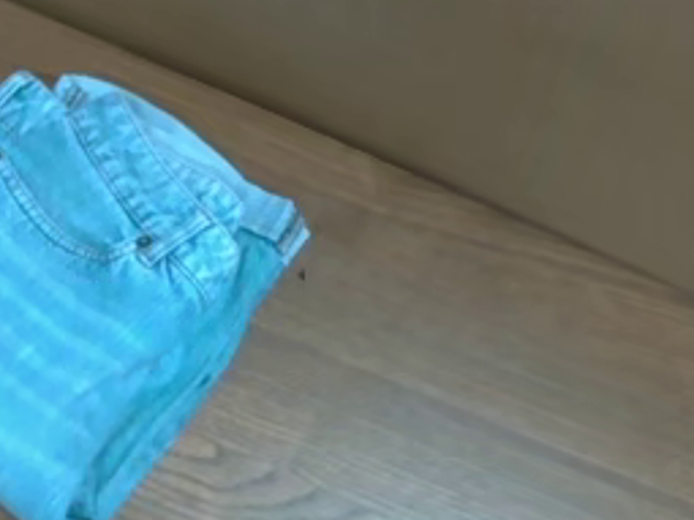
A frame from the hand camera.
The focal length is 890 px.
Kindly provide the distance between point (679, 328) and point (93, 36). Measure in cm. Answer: 49.2
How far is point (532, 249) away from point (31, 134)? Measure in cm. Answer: 36.3
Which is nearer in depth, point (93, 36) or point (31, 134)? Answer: point (31, 134)
